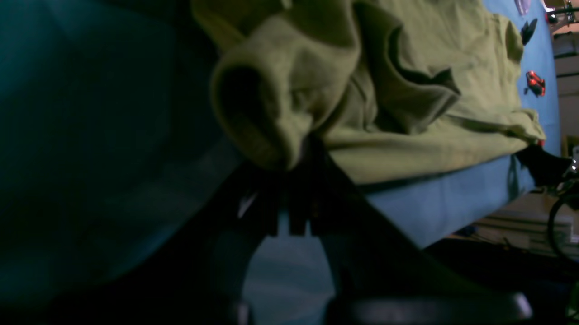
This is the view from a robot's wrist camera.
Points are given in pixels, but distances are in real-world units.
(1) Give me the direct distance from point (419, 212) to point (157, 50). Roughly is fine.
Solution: 268 millimetres
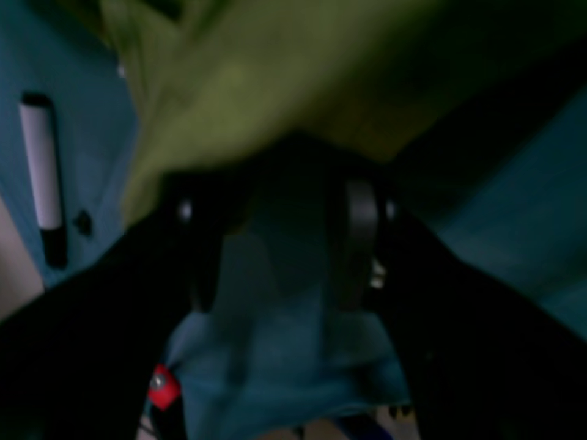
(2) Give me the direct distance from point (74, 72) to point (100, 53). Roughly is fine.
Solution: 33 millimetres
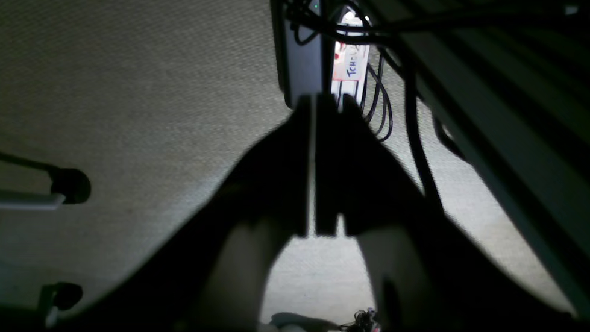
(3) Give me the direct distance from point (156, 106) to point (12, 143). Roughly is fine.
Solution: 331 millimetres
